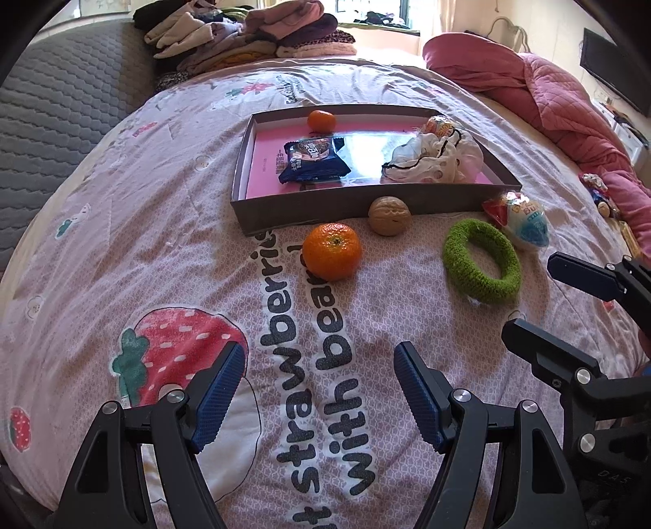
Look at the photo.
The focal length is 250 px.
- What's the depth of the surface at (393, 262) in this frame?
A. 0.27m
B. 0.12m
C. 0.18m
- C
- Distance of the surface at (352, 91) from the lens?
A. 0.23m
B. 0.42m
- B
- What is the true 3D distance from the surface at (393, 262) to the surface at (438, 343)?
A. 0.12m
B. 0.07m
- B
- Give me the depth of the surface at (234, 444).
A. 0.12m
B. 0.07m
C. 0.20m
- A
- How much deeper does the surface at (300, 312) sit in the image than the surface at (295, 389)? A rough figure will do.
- 0.02m
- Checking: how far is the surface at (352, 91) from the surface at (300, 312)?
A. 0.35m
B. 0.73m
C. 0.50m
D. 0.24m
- C
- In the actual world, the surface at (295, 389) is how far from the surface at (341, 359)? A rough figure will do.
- 0.03m
